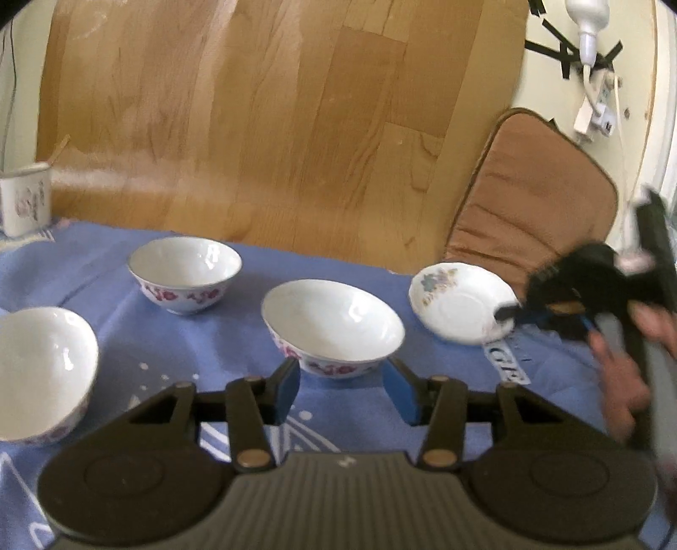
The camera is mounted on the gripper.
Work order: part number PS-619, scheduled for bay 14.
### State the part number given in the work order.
PS-619

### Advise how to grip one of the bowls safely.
Gently, by the rim, keeping it level

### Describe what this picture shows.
A gripper faces a table with white floral dishes, a mug at the left edge, a wooden panel and a brown cushion behind, and another gripper at the right.

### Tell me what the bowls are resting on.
A blue cloth

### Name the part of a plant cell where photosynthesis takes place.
The chloroplast

### Range to the saucer at 459,307 (m)?
Looks like 0.319 m.

### How far off is point 207,227 from whoever took this picture (m)?
It's 0.383 m away.

### Range to point 394,117 (m)?
That's 0.378 m.

### Please tell me the depth of point 463,359 as seen from the camera. Answer in m.
About 0.258 m from the camera.

